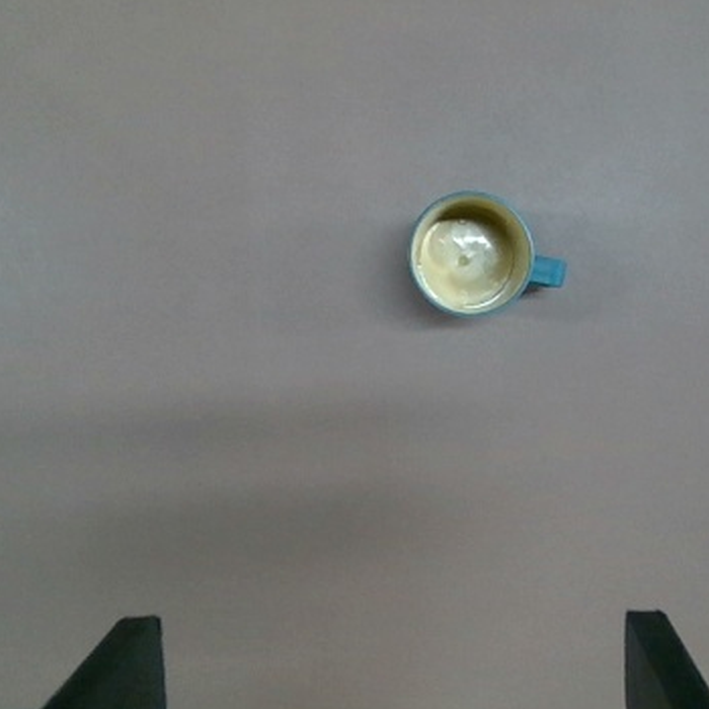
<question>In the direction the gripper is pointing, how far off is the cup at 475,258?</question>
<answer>Still 0.428 m.</answer>
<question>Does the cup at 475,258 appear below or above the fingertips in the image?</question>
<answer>In the image, the cup at 475,258 is above the fingertips.</answer>
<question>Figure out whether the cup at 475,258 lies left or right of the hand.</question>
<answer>I'm going with right.</answer>
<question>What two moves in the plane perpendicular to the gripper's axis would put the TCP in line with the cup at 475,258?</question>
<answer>Shift 0.036 m right and 0.072 m up.</answer>
